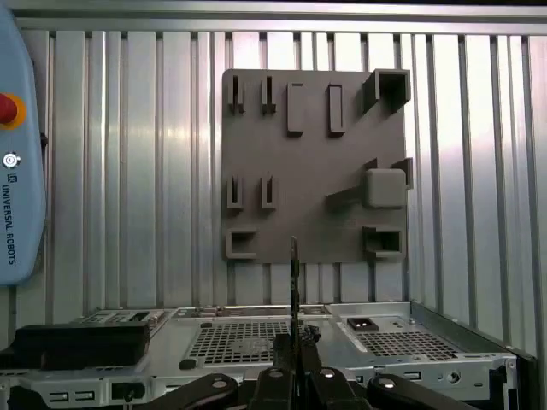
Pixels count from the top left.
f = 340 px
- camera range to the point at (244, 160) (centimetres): 37
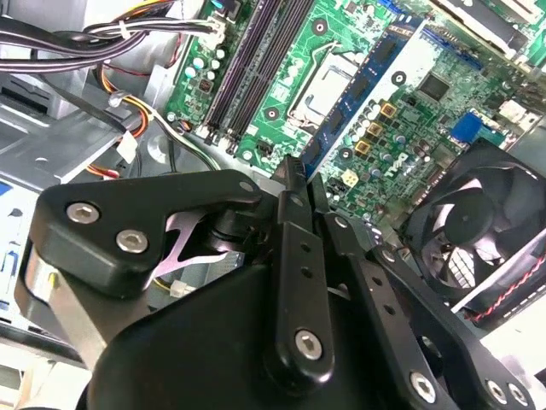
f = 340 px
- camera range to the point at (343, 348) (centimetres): 8
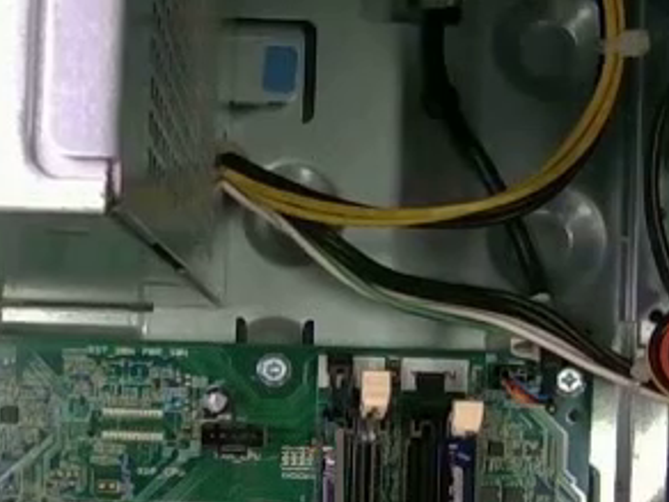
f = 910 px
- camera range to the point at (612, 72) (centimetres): 19
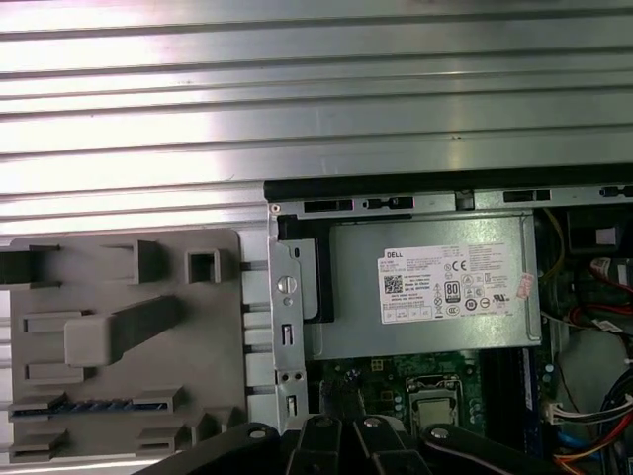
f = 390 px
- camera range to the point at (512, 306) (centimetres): 23
